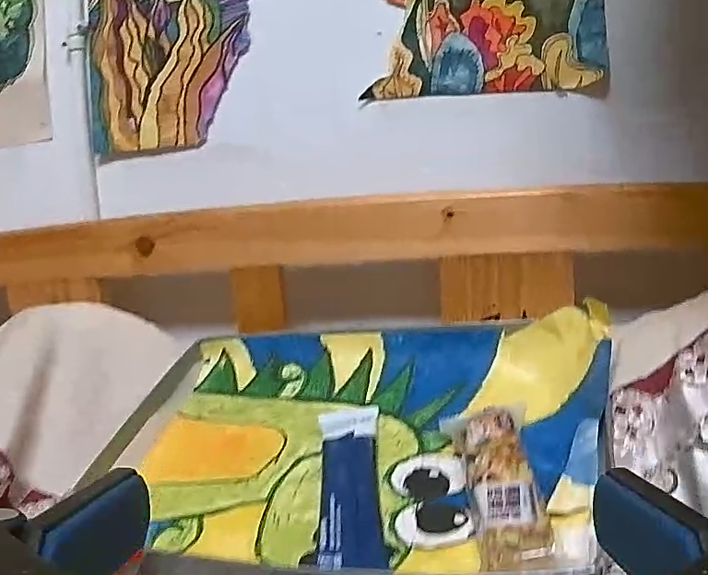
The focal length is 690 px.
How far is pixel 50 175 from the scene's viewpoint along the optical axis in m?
0.70

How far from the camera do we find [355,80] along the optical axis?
63.8cm

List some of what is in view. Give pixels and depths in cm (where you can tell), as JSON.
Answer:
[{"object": "dark blue snack bar", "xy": [350, 502], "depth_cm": 41.9}, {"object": "clear nut bar", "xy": [502, 480]}, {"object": "wooden bed rail", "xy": [363, 235], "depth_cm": 59.7}]

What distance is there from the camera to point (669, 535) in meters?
0.09

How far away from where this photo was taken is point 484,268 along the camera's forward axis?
58.9cm

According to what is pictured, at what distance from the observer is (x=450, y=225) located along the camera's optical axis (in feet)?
1.92

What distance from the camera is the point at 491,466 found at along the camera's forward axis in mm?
387

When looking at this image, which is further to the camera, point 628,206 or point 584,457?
point 628,206

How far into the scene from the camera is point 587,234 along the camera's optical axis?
568 millimetres

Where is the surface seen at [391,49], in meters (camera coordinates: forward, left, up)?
(0.627, -0.034, 0.226)

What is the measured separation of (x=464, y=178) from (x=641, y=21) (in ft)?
0.77

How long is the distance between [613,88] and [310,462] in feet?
1.43

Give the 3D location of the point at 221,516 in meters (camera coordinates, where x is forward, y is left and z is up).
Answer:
(0.442, 0.090, -0.154)

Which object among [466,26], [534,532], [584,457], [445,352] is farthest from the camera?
[466,26]

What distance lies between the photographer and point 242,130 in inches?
26.12

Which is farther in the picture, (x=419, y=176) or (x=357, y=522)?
(x=419, y=176)

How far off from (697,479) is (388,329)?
0.29 meters

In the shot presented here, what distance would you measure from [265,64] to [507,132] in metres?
0.24
